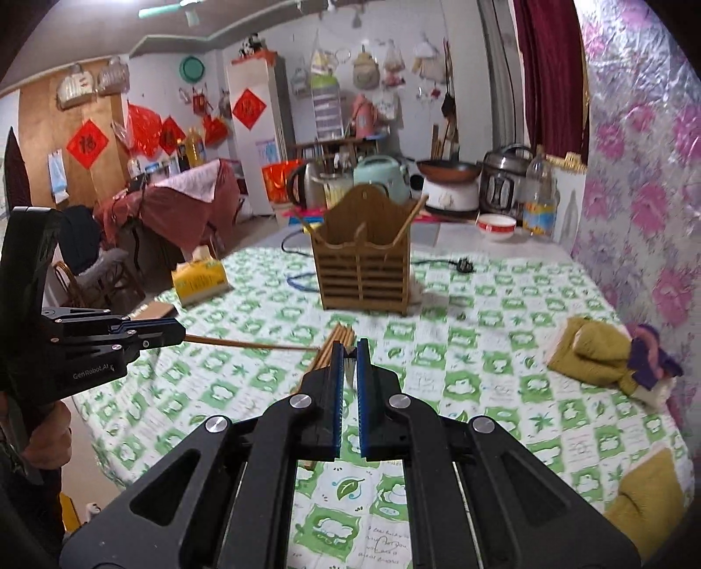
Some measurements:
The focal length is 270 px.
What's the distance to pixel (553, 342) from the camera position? Looks like 287 mm.
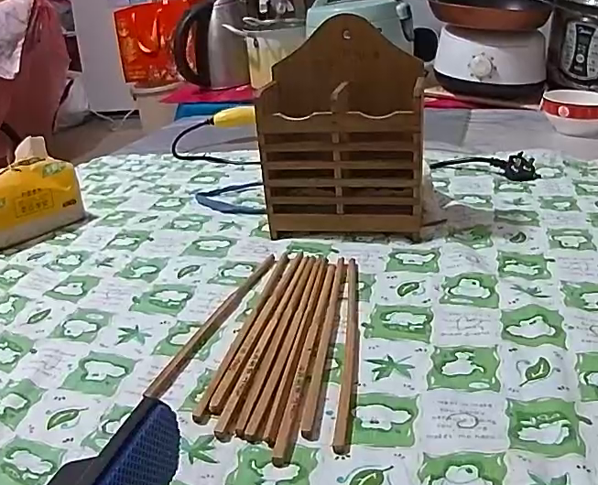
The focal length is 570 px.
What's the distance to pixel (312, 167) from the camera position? Looks like 496 mm.
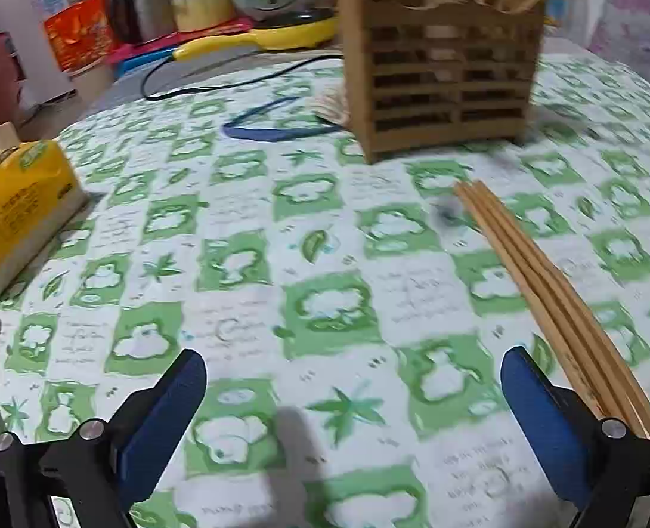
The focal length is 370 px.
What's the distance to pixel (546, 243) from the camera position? Looks like 190 mm.
